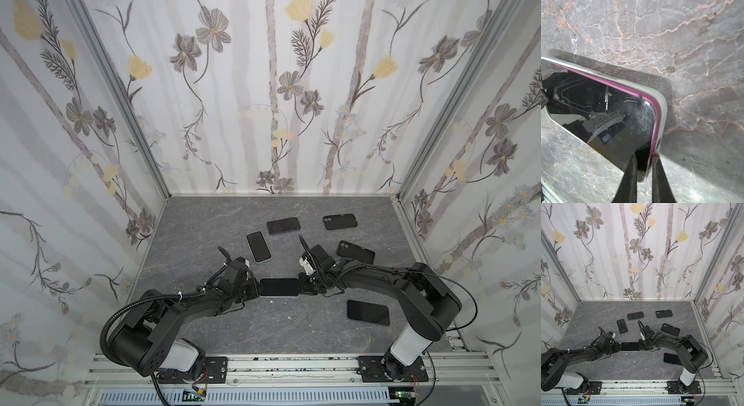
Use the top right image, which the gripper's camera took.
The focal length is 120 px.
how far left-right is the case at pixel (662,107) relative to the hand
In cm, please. 1.4 right
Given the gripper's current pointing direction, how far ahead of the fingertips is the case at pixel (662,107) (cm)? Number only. 1.0
